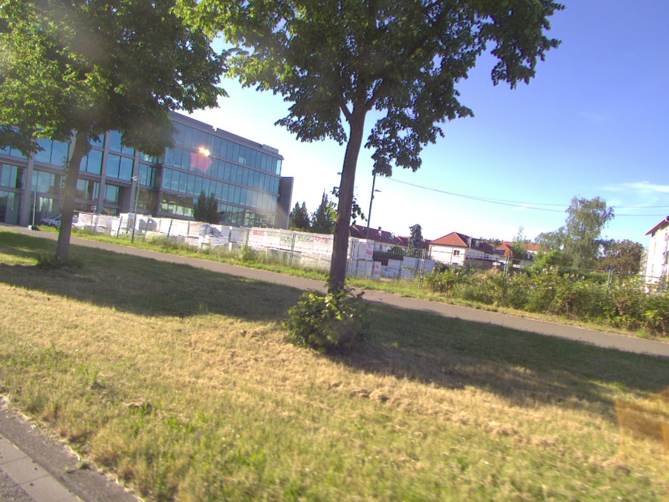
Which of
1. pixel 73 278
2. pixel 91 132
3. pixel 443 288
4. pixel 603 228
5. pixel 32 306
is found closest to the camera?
pixel 32 306

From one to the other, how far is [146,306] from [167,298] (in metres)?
1.66

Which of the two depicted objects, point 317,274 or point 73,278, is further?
point 317,274

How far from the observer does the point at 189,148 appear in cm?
6658

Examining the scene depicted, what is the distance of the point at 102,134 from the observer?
1446 cm

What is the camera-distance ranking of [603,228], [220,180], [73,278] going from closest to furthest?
1. [73,278]
2. [603,228]
3. [220,180]

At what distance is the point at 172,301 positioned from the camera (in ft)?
33.3

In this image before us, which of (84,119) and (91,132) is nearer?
(84,119)

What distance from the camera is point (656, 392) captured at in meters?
5.98

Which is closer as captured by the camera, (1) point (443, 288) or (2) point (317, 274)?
(1) point (443, 288)

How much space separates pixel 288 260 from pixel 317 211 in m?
20.0

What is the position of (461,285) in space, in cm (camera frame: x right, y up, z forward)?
(514, -133, 1628)

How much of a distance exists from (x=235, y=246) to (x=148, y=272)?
11.5 meters

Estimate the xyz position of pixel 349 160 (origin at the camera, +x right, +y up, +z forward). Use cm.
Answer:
(27, 147, 698)

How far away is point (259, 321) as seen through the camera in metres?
8.59

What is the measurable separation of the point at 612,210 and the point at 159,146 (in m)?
51.1

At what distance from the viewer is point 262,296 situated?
465 inches

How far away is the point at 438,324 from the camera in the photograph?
1001 centimetres

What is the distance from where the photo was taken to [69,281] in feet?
36.9

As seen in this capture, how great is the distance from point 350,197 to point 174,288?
7.20m

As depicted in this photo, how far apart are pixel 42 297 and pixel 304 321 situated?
562 centimetres

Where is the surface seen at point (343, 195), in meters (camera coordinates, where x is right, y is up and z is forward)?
(0.16, 0.89, 6.95)

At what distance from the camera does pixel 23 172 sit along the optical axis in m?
54.0
